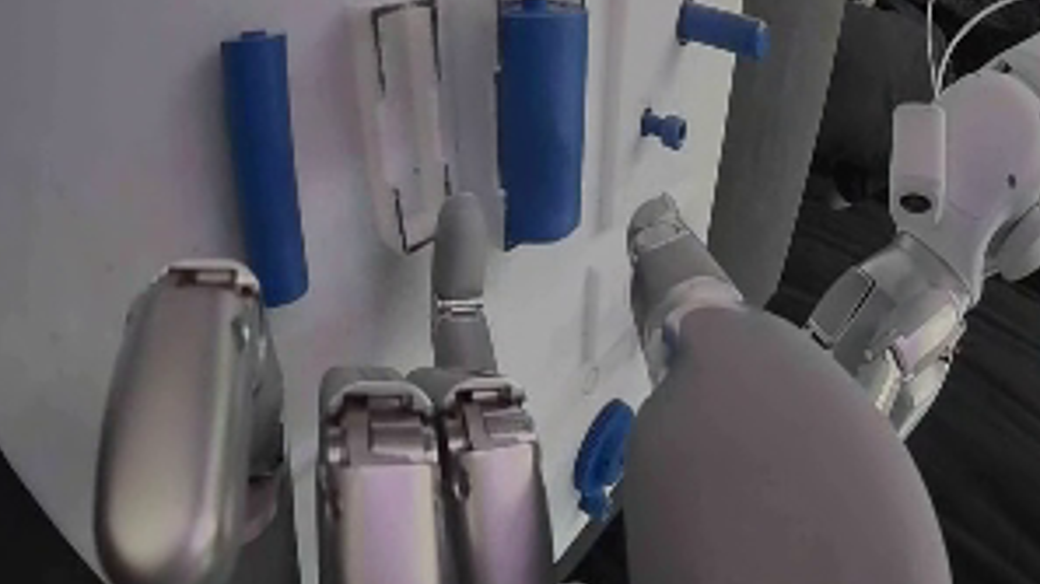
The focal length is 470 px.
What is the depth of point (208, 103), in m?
0.08
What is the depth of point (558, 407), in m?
0.26
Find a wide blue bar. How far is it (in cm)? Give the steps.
Position in the image: (541, 113)
Edge pixels: (498, 115), (583, 115)
Size in the image = 583 - 498 = 85 px
Real size ≈ 2.5 cm
Distance = focal length · real size / size in the image = 470 · 2.5 / 85 = 13.8 cm
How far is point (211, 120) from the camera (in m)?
0.09
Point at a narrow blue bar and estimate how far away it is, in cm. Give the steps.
Position in the image: (260, 159)
Edge pixels: (250, 32), (276, 307)
Size in the image = √((276 - 250)² + (307 - 32)²) = 276 px
Real size ≈ 5.0 cm
Distance = focal length · real size / size in the image = 470 · 5.0 / 276 = 8.5 cm
